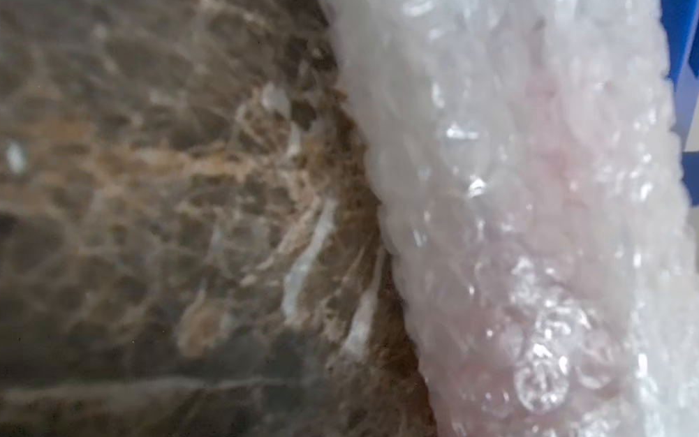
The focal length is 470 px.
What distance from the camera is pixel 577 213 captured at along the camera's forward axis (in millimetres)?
78

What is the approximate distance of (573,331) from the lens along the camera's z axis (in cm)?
7.9

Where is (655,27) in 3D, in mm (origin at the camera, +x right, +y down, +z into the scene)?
(59, -35, 83)

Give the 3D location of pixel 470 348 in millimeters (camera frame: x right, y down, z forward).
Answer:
(23, 23, 84)

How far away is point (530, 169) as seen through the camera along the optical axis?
0.078 metres

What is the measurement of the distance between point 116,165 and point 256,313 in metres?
0.027

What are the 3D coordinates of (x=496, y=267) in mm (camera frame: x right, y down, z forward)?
(26, 8, 80)

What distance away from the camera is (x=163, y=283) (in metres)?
0.072

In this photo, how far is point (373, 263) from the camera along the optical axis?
10.0 cm

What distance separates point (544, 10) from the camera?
77 millimetres

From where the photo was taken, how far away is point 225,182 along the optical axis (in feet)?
0.262

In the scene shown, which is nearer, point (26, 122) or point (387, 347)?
point (26, 122)

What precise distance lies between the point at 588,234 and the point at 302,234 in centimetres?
5.2

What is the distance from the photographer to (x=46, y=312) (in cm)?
6.3

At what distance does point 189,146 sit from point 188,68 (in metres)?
0.011

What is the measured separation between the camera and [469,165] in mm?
79

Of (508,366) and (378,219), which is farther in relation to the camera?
(378,219)

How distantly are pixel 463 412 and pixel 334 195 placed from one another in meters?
0.047

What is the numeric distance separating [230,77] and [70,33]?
0.067ft

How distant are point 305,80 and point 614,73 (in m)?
0.056
